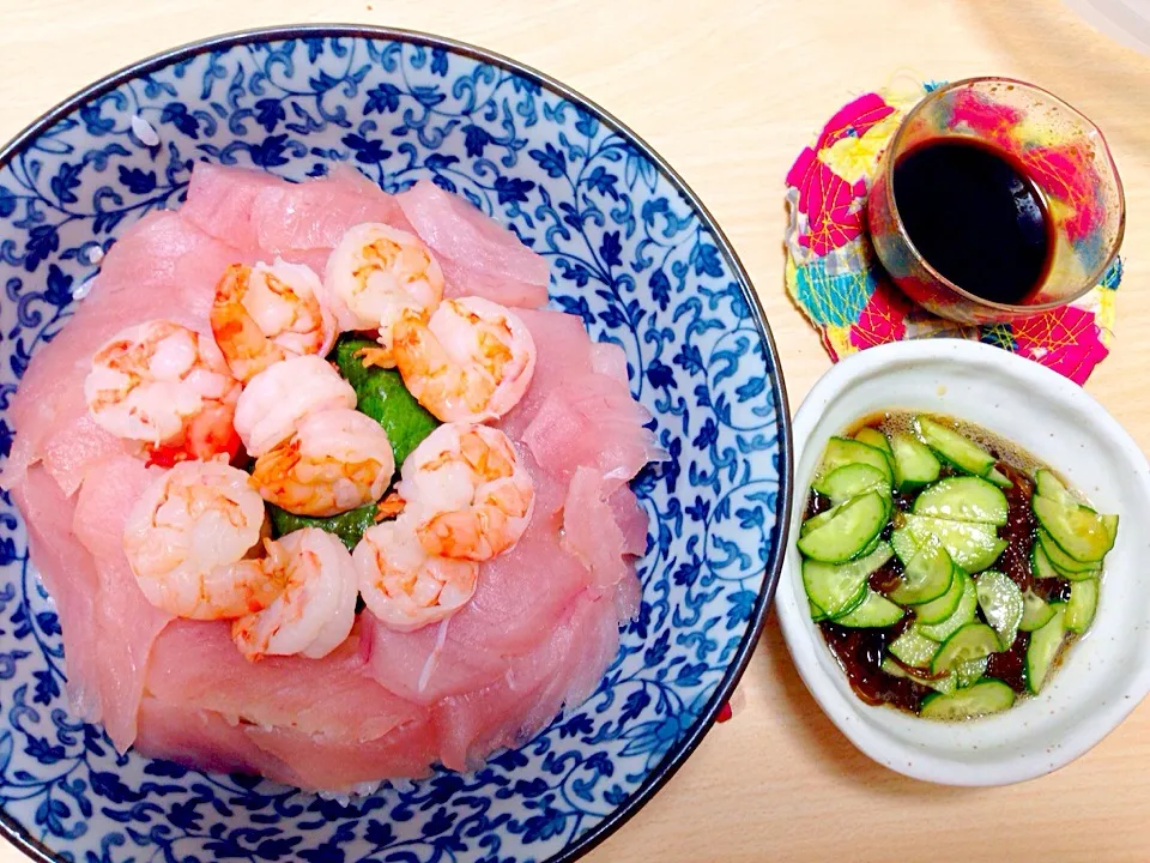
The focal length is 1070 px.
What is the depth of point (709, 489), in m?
0.300
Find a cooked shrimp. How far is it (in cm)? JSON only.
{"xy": [164, 392], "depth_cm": 28.2}
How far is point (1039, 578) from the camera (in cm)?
33.3
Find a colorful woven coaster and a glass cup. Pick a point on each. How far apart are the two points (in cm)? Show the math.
Colorful woven coaster: pixel (860, 277), depth ≈ 34.5 cm
Glass cup: pixel (1045, 164), depth ≈ 34.6 cm
Gap across the image ≈ 7.0 cm
Depth gap = 34.6 - 34.5 = 0.1 cm
Straight-line distance = √(gap across the image² + depth gap²) = √(7.0² + 0.1²) = 7.0 cm
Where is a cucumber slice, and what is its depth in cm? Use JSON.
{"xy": [969, 701], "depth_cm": 31.7}
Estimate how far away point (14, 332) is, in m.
0.304
